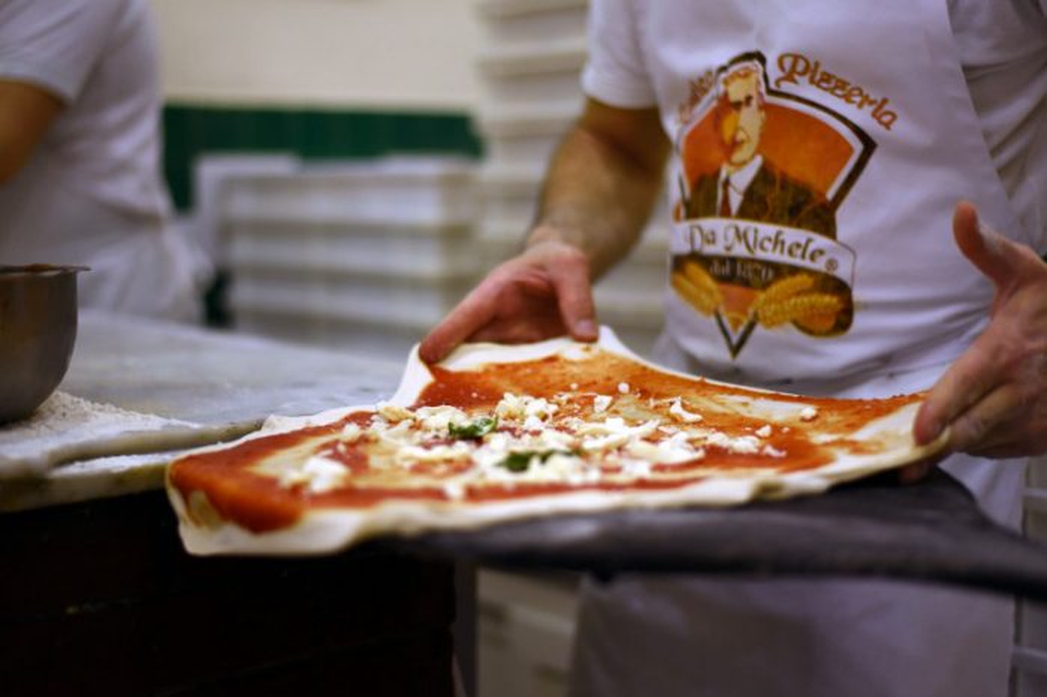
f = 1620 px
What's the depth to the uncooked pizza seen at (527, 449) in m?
0.84 m
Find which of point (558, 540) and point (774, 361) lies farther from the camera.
point (774, 361)
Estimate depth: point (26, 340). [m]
0.89 m
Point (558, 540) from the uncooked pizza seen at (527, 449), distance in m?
0.11 m
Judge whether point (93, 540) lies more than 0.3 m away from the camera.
yes
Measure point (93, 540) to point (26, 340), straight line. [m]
0.12 m
